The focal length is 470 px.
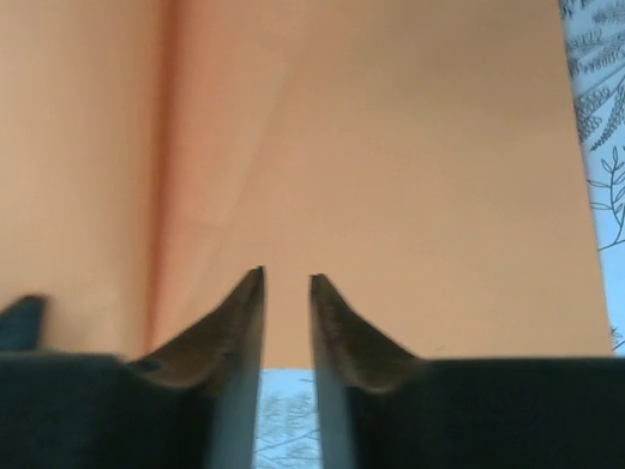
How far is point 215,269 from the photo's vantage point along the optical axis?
1.012 ft

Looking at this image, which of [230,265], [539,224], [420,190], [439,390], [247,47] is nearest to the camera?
[439,390]

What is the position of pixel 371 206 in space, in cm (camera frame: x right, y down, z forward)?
(2.8, -1.3, 22.7)

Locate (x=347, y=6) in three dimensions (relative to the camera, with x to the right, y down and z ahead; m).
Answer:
(0.015, -0.096, 0.196)

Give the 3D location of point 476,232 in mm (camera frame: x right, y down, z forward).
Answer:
(69, -1, 203)

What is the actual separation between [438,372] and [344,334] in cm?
6.0

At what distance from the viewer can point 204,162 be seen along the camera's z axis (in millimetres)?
277

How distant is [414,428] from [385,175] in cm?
18.9

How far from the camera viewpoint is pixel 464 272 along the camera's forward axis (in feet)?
0.700

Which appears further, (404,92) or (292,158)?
(292,158)

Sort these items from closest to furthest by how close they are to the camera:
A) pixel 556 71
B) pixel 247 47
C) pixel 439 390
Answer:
pixel 439 390
pixel 556 71
pixel 247 47

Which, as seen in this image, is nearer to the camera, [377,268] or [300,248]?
[377,268]

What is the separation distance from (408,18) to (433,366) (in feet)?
0.589

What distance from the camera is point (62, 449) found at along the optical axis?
0.030 m

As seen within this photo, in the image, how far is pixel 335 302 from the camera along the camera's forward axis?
0.114 metres

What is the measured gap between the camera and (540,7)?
0.526 feet

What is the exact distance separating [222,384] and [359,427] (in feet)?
0.065

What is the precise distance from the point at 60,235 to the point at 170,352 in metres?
0.236

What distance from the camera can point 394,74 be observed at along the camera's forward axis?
19.7cm

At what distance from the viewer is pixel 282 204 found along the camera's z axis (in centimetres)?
25.7

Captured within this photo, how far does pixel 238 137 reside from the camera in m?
0.256

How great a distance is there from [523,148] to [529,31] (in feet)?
0.136

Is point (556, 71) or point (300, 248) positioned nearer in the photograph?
point (556, 71)
